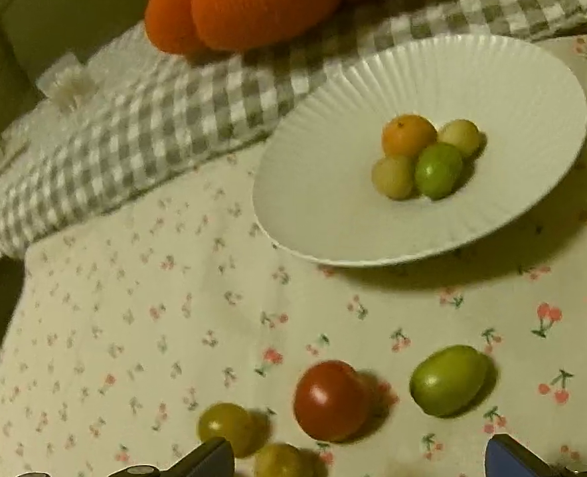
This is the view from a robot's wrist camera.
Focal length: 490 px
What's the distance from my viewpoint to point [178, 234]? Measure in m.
~0.417 m.
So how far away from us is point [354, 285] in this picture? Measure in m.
~0.280 m.
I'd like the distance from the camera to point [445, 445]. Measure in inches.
~7.7 in.
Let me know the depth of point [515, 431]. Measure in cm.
~18.2 cm.
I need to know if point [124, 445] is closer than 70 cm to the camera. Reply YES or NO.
YES.
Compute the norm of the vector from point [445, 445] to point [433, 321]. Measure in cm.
~6.5 cm.
